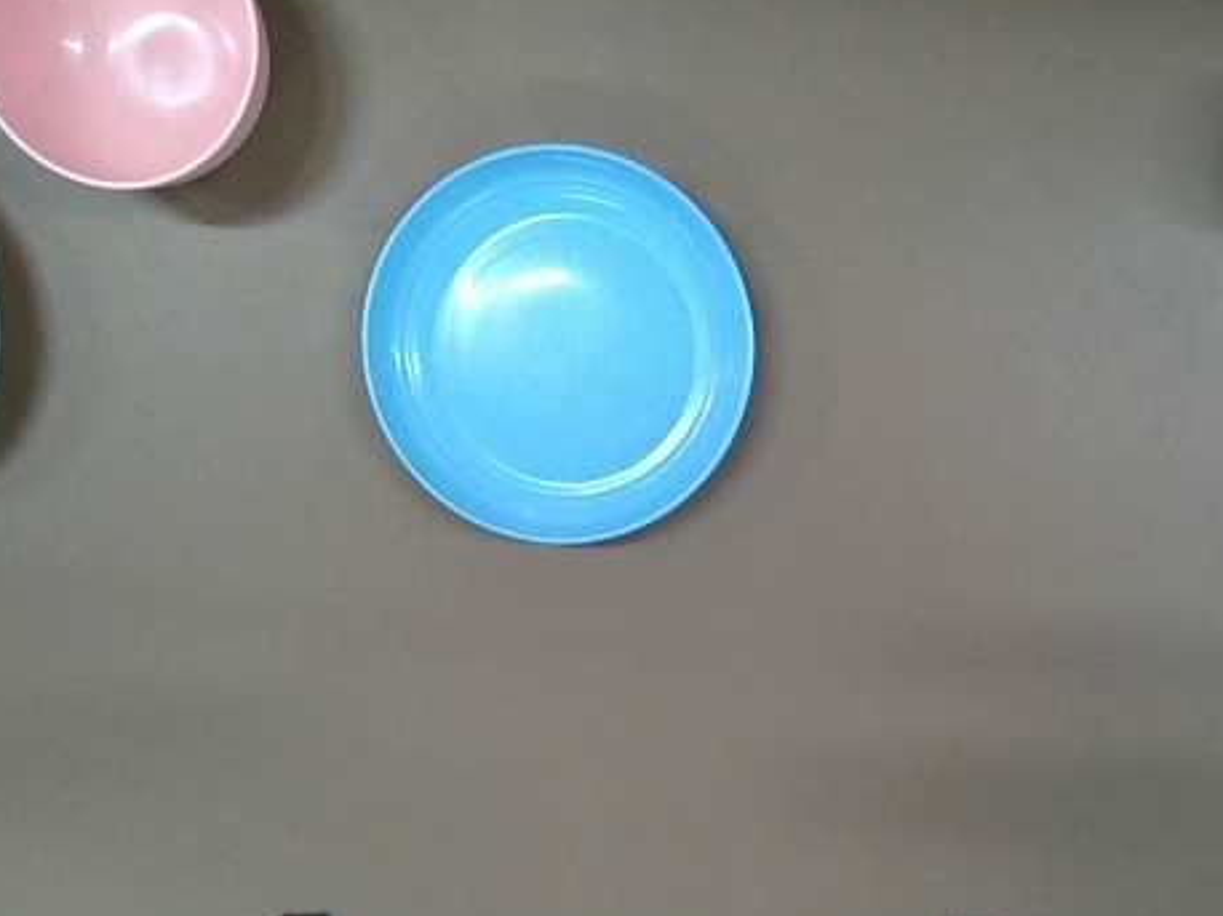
Sliding the blue plate at <559, 313> over to the pink bowl at <113, 38> would move it in the image in this vertical direction: up.
From the camera's view, relative to the blue plate at <559, 313>, the pink bowl at <113, 38> is on the left.
